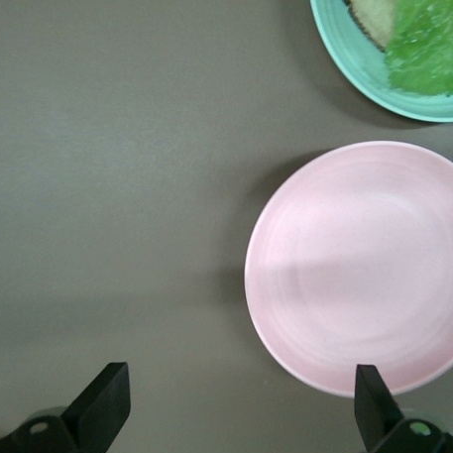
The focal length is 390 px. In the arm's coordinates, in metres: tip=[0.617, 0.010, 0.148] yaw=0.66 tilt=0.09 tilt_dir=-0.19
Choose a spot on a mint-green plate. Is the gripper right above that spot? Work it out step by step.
Mint-green plate: pixel (425, 106)
Going straight down, the gripper lands at: (242, 288)
Offset right in the picture ≈ 0.143 m
Offset up in the picture ≈ 0.141 m
Picture right, in the arm's axes = (cos(yaw), sin(yaw)) = (cos(0.66), sin(0.66)) = (0.790, 0.613)
Picture up, in the arm's axes = (-sin(yaw), cos(yaw)) = (-0.613, 0.790)
Move = offset right × picture right + offset up × picture up = 0.143 × (0.790, 0.613) + 0.141 × (-0.613, 0.790) = (0.027, 0.199) m
New position = tip + move = (0.617, 0.010) + (0.027, 0.199) = (0.644, 0.209) m
Length of the move = √(0.027² + 0.199²) = 0.201 m
Lined up (within 0.02 m)? 0.201 ≥ 0.02, so no
